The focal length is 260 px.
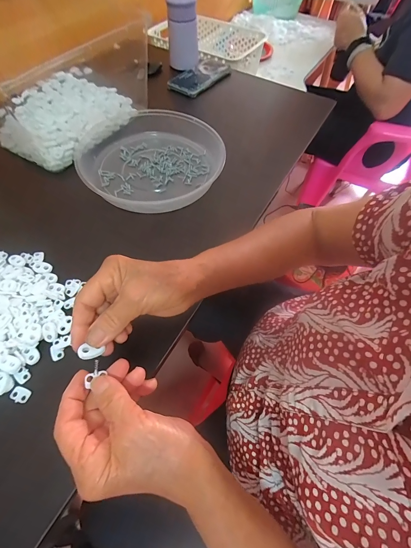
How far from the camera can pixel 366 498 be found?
6.80 inches

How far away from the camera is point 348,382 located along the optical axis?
0.669 ft

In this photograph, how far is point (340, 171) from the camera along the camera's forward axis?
0.98 meters

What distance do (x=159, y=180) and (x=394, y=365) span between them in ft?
1.32

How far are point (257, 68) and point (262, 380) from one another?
3.385 feet

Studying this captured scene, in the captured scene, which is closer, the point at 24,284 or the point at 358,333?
the point at 358,333

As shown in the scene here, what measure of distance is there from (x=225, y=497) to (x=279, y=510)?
0.15m

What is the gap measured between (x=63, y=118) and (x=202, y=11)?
142.0 cm

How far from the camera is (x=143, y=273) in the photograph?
231 mm

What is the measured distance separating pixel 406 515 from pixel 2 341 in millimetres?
367

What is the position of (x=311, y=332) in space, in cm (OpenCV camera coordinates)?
(10.3, 5.6, 25.4)

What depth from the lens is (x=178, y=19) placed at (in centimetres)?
60.0

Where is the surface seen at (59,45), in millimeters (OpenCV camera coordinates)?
(-349, -548, 627)

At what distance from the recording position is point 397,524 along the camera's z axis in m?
0.16

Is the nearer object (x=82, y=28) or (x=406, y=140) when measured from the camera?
(x=82, y=28)

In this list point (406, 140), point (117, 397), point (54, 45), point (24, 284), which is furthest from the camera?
point (406, 140)

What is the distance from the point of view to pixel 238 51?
87.5 cm

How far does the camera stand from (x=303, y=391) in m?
0.24

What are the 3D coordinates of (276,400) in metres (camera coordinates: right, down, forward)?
(0.079, 0.141, 0.292)

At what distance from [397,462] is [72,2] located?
96.1 cm

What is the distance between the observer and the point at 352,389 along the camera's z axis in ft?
0.65

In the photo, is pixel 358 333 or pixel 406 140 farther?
pixel 406 140

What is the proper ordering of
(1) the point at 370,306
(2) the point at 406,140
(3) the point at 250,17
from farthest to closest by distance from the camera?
1. (3) the point at 250,17
2. (2) the point at 406,140
3. (1) the point at 370,306
